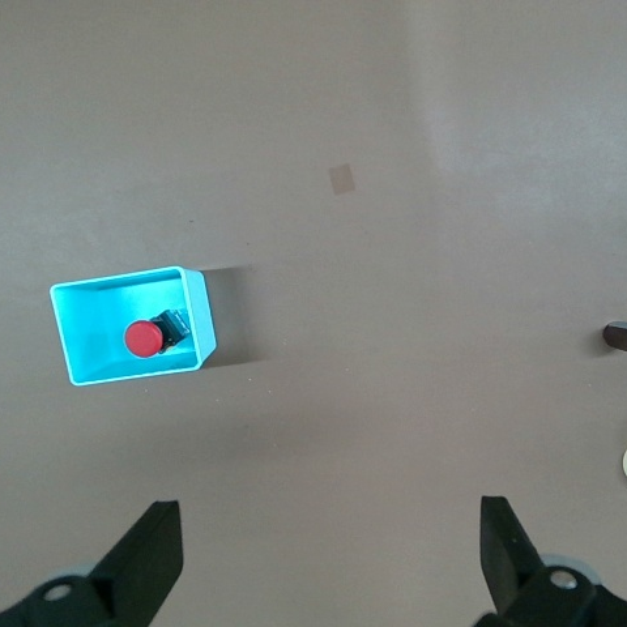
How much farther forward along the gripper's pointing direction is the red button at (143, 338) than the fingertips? 0.348m
